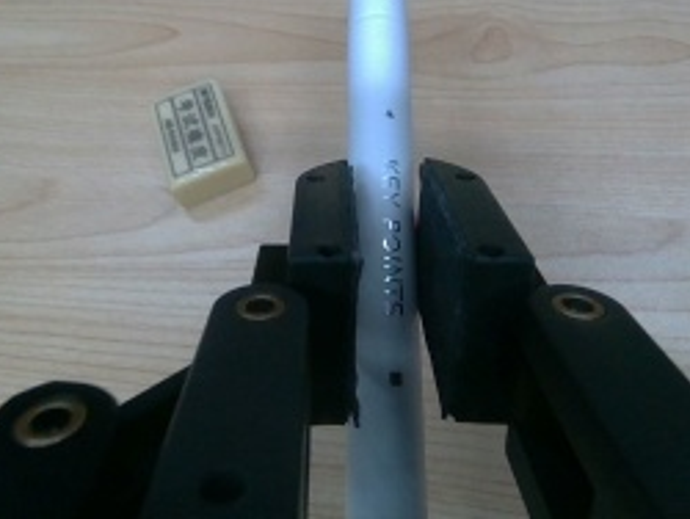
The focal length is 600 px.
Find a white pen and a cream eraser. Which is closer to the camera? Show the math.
White pen: at (385, 481), depth ~ 8.0 cm
Cream eraser: at (205, 158), depth ~ 16.4 cm
Compare the depths: 8.0 < 16.4
Closer to the camera: white pen
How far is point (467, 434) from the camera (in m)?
0.134
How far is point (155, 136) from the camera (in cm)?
18.6
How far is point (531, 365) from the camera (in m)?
0.069
